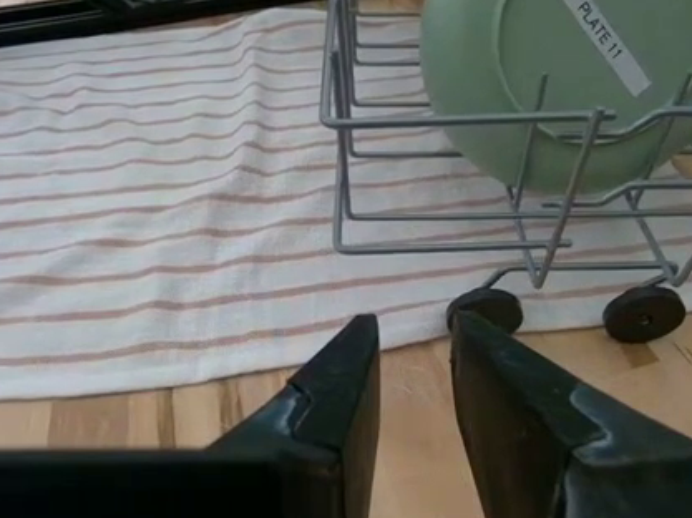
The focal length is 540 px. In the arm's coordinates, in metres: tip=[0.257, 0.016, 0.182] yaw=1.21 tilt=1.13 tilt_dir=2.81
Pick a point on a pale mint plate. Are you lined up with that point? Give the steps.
Pale mint plate: at (584, 57)
Where the gripper would land if it went straight down: below the image
Error right in the image ≈ 0.111 m
Error up in the image ≈ 0.236 m
Image right, in the arm's axes = (cos(yaw), sin(yaw)) = (cos(1.21), sin(1.21)) = (0.353, 0.936)
Image up, in the arm's axes = (-sin(yaw), cos(yaw)) = (-0.936, 0.353)
Move = error right * image right + error up * image up = 0.111 * (0.353, 0.936) + 0.236 * (-0.936, 0.353) = (-0.182, 0.187) m
New position = tip + move = (0.257, 0.016) + (-0.182, 0.187) = (0.075, 0.203) m
Length of the move = sqrt((-0.182)^2 + 0.187^2) = 0.261 m
Lined up (within 0.02 m)? 0.261 >= 0.02, so no
